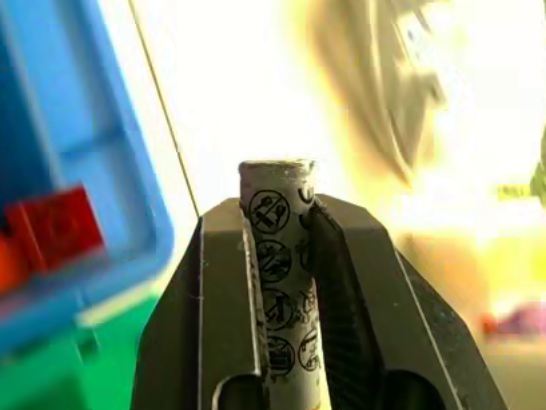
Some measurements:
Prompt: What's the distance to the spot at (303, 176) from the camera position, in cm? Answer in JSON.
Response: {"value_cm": 9.8}

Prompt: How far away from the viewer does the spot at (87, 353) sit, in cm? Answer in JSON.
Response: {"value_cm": 15.8}

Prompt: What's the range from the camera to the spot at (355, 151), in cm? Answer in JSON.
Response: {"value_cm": 41.3}

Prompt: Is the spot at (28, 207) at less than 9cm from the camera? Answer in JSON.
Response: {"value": false}

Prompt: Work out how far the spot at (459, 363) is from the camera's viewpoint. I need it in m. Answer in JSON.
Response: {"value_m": 0.065}

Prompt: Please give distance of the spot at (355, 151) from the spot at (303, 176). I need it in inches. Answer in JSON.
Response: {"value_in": 12.7}

